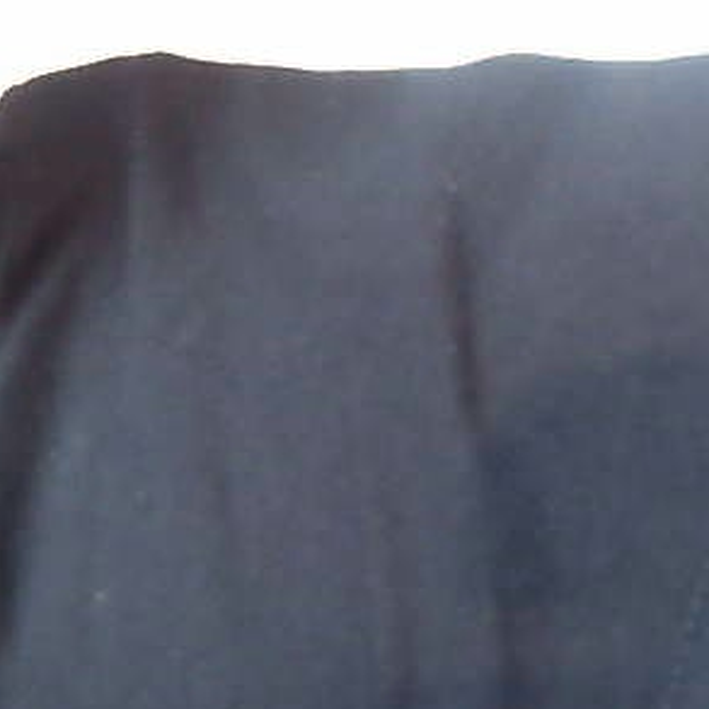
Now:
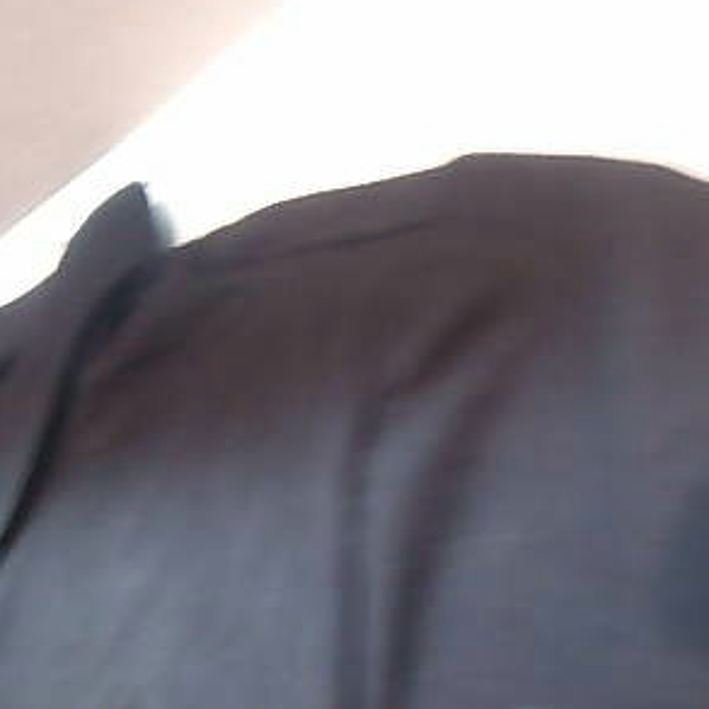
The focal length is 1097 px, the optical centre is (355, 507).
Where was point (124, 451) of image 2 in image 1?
out of view
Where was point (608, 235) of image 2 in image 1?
[127, 135]
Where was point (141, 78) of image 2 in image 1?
out of view
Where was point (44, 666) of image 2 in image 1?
out of view
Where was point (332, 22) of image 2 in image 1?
out of view
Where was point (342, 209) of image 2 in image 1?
out of view
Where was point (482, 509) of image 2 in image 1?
[55, 418]
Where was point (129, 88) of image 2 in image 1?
out of view
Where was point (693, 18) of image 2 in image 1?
out of view
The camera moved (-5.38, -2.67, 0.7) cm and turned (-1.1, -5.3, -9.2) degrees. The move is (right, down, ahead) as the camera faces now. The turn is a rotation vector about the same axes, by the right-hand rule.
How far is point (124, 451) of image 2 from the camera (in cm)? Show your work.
In image 1: out of view, so can't triangulate
Estimated depth ≈ 29.4 cm
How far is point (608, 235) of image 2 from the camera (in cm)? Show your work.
In image 1: (127, 135)
Lens distortion: small
Corrected for the turn = (127, 135) rotated by (1.1, 5.3, 9.2) degrees = (293, 93)
Shift in x = 293 − 608 = -315 px
Pixels from centre = 293 − 355 = -62 px
Depth = (focal length × move right − pixels from centre × move ahead) ÷ shift = (1097 × (-5.38) − (-62) × 0.7) ÷ (-315) = (-5901.86 − (-43.4)) ÷ (-315) = -5858.46 ÷ (-315) = 18.6 cm
